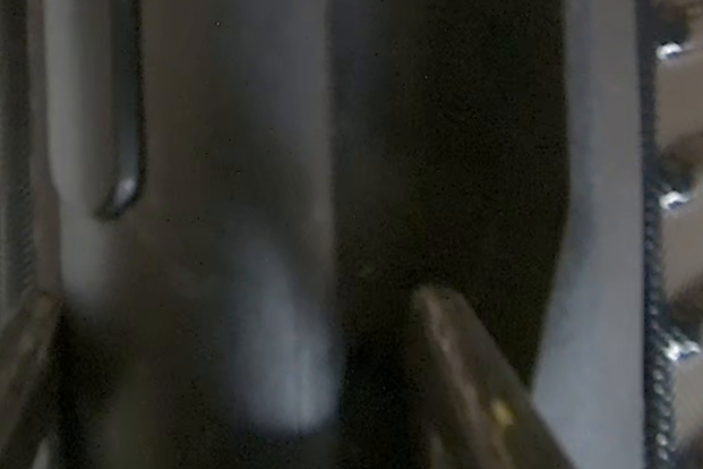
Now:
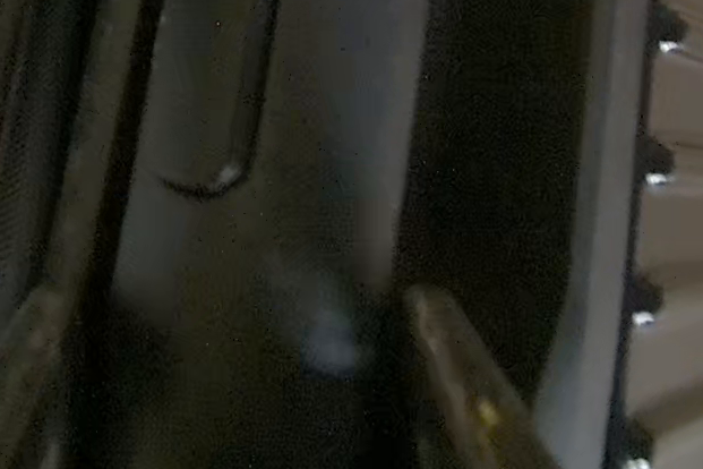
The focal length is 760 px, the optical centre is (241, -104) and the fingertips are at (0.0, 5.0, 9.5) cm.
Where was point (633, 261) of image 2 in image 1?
[652, 145]
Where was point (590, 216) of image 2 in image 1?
[584, 115]
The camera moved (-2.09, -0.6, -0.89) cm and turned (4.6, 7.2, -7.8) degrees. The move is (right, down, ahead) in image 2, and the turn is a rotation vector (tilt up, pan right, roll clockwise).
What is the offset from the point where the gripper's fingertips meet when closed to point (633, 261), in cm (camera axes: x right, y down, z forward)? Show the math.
In image 1: (652, 145)
Lens distortion: small
Corrected for the turn = (652, 145) rotated by (-4.6, -7.2, 7.8) degrees = (507, 245)
Shift in x = 507 - 633 = -126 px
Pixels from centre = 507 - 241 = 266 px
Depth = (focal length * move right - pixels from centre * move ahead) / shift = (760 * (-2.09) - 266 * (-0.89)) / (-126) = (-1588.4 - (-236.74)) / (-126) = -1351.66 / (-126) = 10.7 cm
Right of the camera ~ 5.5 cm
Down from the camera ~ 4.8 cm
From the fingertips = (right, down, depth) - fingertips = (5.5, 4.8, 10.7) - (0.0, 5.0, 9.5) = (5.5, -0.2, 1.2) cm
If I closed now, would that point be between the fingertips? no
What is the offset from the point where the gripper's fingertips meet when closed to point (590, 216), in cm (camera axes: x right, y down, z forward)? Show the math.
In image 1: (584, 115)
Lens distortion: small
Corrected for the turn = (584, 115) rotated by (-4.6, -7.2, 7.8) degrees = (447, 209)
Shift in x = 447 - 590 = -143 px
Pixels from centre = 447 - 241 = 206 px
Depth = (focal length * move right - pixels from centre * move ahead) / shift = (760 * (-2.09) - 206 * (-0.89)) / (-143) = (-1588.4 - (-183.34)) / (-143) = -1405.06 / (-143) = 9.8 cm
Right of the camera ~ 4.5 cm
Down from the camera ~ 3.9 cm
From the fingertips = (right, down, depth) - fingertips = (4.5, 3.9, 9.8) - (0.0, 5.0, 9.5) = (4.5, -1.1, 0.3) cm
If I closed now, would that point be between the fingertips? maybe
